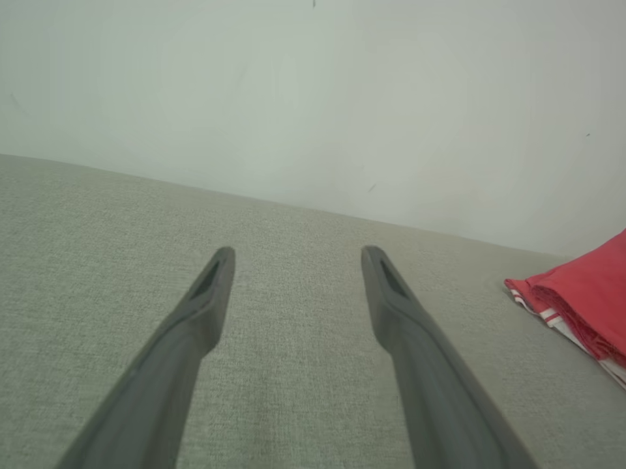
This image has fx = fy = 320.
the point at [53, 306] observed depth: 17.0 cm
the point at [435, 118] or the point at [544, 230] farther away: the point at [544, 230]
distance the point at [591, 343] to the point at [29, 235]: 48.3 cm
